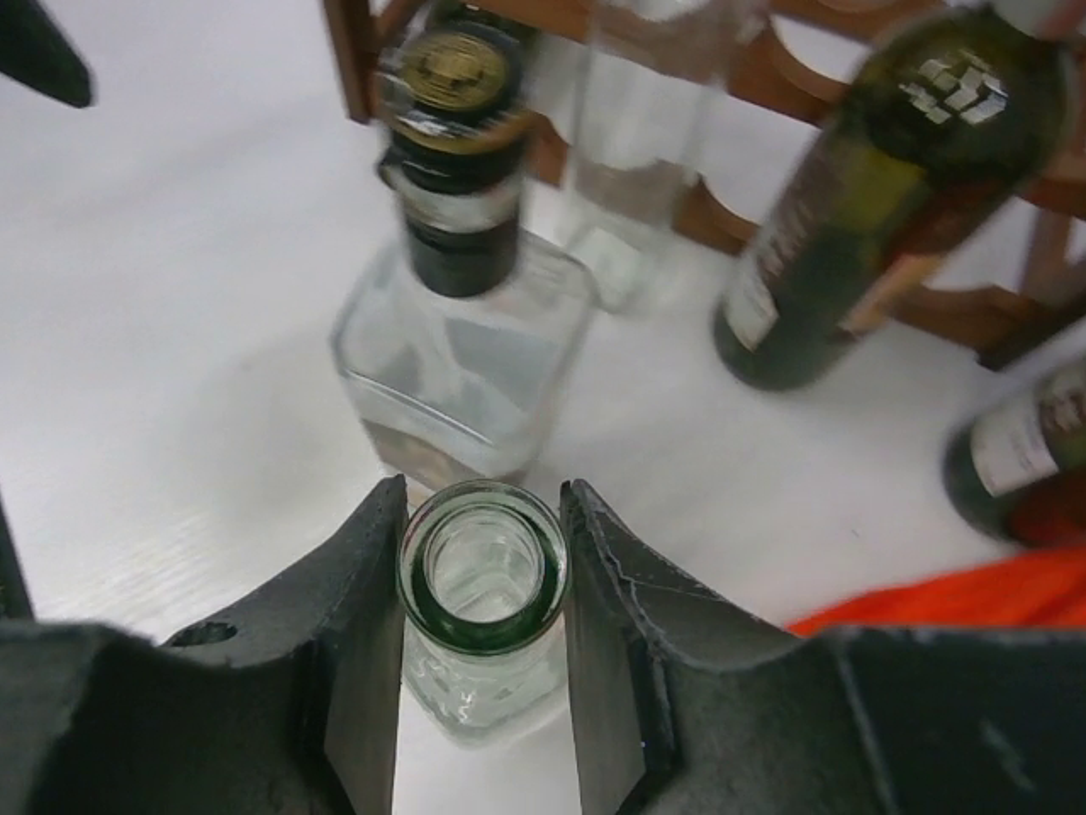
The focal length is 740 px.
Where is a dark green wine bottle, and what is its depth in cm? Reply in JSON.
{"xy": [946, 128], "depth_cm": 24.0}
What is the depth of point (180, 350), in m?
0.419
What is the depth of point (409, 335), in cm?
19.6
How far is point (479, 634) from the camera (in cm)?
12.9
